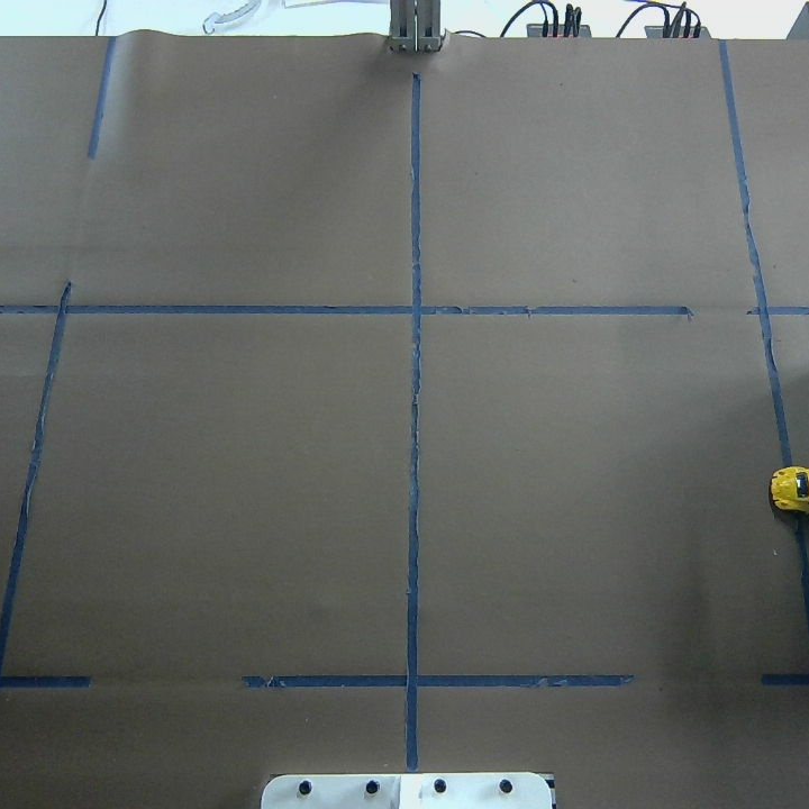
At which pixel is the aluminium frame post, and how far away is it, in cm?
(414, 25), 99.0 cm
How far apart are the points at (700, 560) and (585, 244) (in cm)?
38.3
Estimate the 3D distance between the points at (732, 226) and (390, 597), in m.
0.59
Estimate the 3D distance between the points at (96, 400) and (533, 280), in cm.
50.6
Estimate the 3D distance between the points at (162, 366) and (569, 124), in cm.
57.7
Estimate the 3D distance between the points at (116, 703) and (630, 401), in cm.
60.3
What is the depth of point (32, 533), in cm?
80.2
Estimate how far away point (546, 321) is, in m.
0.89
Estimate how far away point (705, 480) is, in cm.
82.7
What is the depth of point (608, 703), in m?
0.75
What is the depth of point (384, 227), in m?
0.94
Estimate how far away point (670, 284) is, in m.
0.91
